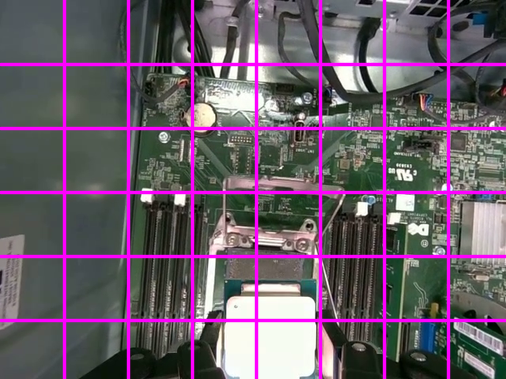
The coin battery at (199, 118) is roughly two centimetres across.
